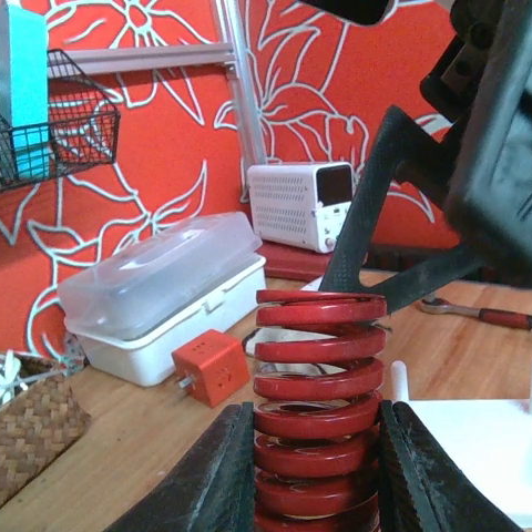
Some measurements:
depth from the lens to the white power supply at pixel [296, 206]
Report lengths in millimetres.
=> 736 mm
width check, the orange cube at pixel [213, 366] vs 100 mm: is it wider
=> No
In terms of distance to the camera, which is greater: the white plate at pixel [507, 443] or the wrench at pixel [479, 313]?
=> The wrench
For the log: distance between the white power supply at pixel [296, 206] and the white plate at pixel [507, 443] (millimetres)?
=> 492 mm
